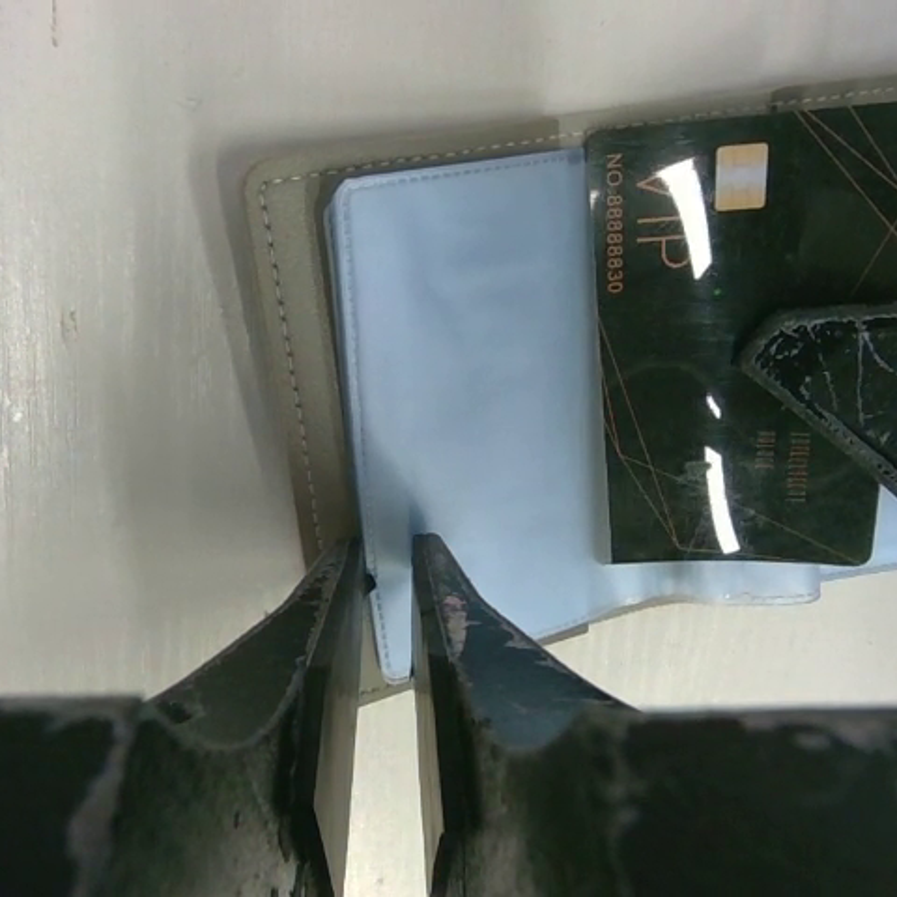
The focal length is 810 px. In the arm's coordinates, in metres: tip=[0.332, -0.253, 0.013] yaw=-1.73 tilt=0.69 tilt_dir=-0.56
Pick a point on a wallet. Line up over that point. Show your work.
Wallet: pixel (554, 587)
Going straight down, the gripper lands at: (375, 541)
Error right in the image ≈ 0.040 m
Error up in the image ≈ -0.015 m
Image right, in the arm's axes = (cos(yaw), sin(yaw)) = (cos(-1.73), sin(-1.73)) = (-0.159, -0.987)
Image up, in the arm's axes = (-sin(yaw), cos(yaw)) = (0.987, -0.159)
Move = error right · image right + error up · image up = 0.040 · (-0.159, -0.987) + (-0.015) · (0.987, -0.159) = (-0.021, -0.037) m
New position = tip + move = (0.332, -0.253) + (-0.021, -0.037) = (0.311, -0.290) m
Length of the move = √((-0.021)² + (-0.037)²) = 0.043 m
Lined up already (within 0.02 m)? 0.043 ≥ 0.02, so no
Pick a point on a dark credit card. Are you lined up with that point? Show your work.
Dark credit card: pixel (746, 206)
Going straight down, the gripper lands at: (375, 541)
Error right in the image ≈ 0.066 m
Error up in the image ≈ 0.061 m
Image right, in the arm's axes = (cos(yaw), sin(yaw)) = (cos(-1.73), sin(-1.73)) = (-0.159, -0.987)
Image up, in the arm's axes = (-sin(yaw), cos(yaw)) = (0.987, -0.159)
Move = error right · image right + error up · image up = 0.066 · (-0.159, -0.987) + 0.061 · (0.987, -0.159) = (0.050, -0.075) m
New position = tip + move = (0.332, -0.253) + (0.050, -0.075) = (0.382, -0.328) m
Length of the move = √(0.050² + (-0.075)²) = 0.090 m
Lined up (within 0.02 m)? 0.090 ≥ 0.02, so no
